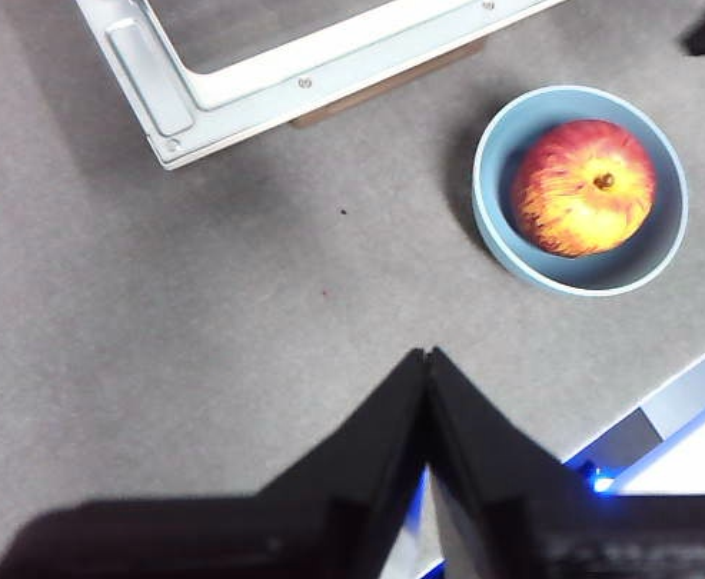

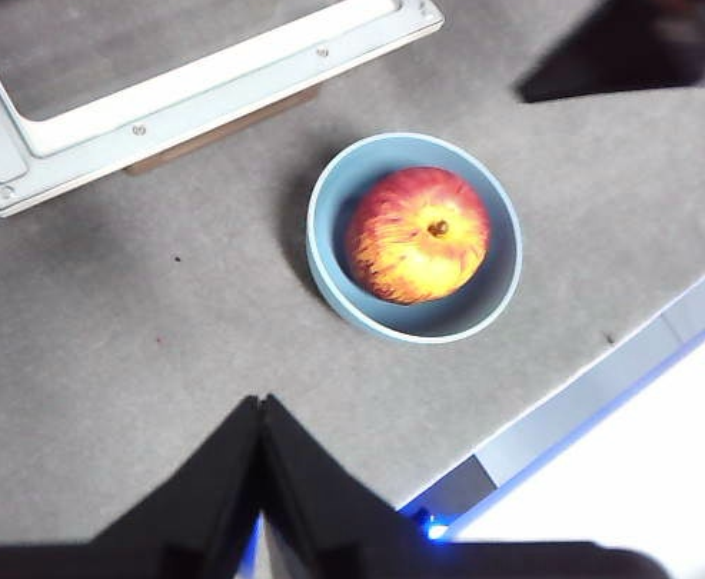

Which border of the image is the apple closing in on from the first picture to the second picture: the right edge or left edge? left edge
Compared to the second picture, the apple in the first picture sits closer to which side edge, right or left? right
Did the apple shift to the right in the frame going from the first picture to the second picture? no
